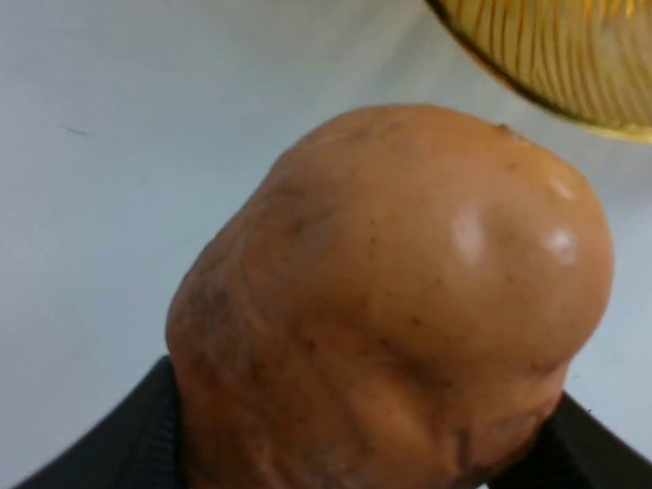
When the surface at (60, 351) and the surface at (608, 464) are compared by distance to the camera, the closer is the surface at (608, 464).
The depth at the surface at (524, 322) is 0.075m.
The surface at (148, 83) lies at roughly 0.154m from the camera.
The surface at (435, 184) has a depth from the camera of 0.076m.
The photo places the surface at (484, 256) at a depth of 0.074m.
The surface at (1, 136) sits 0.162m from the camera.
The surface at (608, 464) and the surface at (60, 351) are 0.168m apart.
